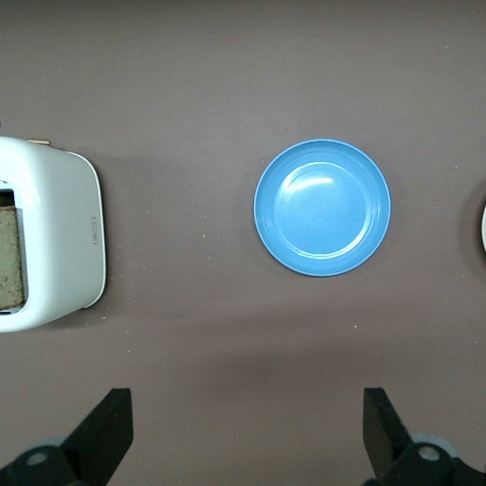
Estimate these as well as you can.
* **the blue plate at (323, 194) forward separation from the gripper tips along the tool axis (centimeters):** 42.9
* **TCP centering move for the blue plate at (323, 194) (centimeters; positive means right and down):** 8.3, -10.3
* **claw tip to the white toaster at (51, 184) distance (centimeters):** 40.1
